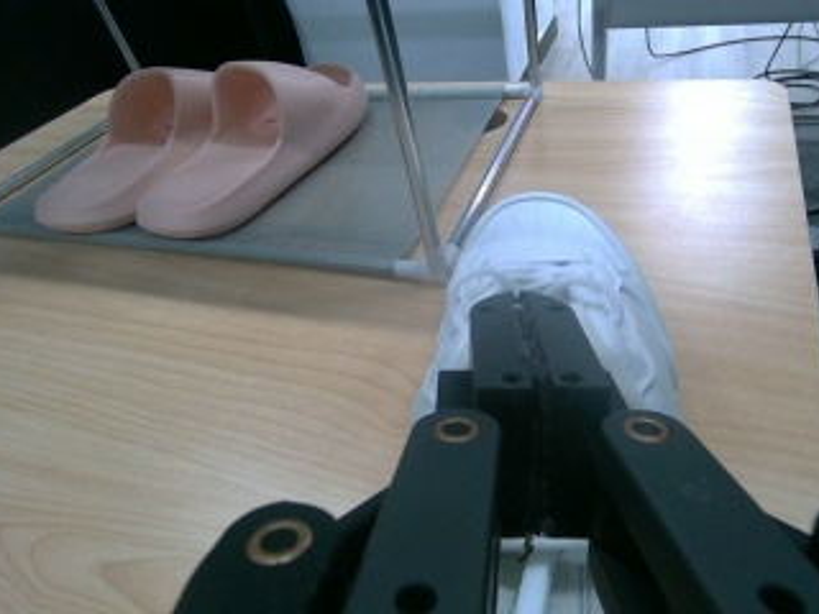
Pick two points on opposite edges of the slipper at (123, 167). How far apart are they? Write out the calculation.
True span ≈ 16.8 cm
Opposite edges: (78, 231), (192, 70)
Apparent span = √((192 − 78)² + (231 − 70)²) = 197 px
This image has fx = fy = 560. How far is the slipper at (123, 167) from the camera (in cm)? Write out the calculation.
Depth = focal length × true span ÷ apparent span = 560 × 16.8 ÷ 197 = 47.8 cm
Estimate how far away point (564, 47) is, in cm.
222.4
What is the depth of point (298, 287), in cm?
36.3
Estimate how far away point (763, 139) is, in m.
0.409
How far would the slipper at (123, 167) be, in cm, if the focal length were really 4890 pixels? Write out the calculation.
Depth = focal length × true span ÷ apparent span = 4890 × 16.8 ÷ 197 = 417.0 cm
